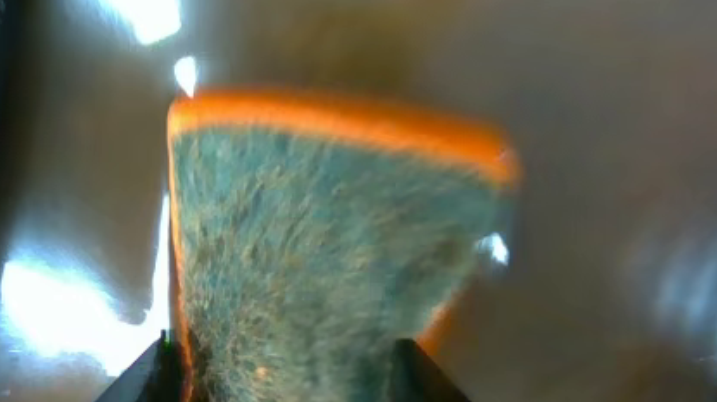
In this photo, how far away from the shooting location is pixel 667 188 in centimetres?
11.1

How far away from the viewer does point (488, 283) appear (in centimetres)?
11.3

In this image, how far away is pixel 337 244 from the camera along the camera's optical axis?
89 mm

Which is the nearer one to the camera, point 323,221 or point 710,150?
point 323,221

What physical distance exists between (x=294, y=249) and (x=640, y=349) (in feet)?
0.244

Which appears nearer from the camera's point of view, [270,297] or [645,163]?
[270,297]

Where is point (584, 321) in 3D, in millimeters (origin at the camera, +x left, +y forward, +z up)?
(-43, 116, -23)

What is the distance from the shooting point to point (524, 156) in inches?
4.25

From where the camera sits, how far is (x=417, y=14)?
0.101 m

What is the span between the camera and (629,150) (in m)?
0.109

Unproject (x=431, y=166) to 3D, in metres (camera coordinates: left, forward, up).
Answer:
(-0.011, 0.089, 0.005)

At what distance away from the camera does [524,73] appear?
0.104 meters

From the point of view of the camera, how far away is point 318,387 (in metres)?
0.093

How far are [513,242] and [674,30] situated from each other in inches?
1.83

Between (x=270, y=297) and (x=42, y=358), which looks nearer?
(x=270, y=297)

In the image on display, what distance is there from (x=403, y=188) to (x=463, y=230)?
1.2cm

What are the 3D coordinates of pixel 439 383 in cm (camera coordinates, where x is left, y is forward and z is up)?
(-1.0, 7.8, -2.4)

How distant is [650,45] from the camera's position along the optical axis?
10.4 centimetres

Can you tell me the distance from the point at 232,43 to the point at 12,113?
0.045 m

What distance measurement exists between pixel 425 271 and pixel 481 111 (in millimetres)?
33
